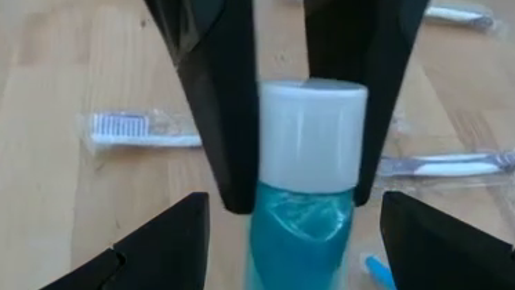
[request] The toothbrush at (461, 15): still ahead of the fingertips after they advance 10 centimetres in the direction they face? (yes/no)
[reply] Yes.
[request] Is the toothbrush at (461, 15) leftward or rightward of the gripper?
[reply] Right.
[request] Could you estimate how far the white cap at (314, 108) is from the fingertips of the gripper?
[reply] 3.5 centimetres.
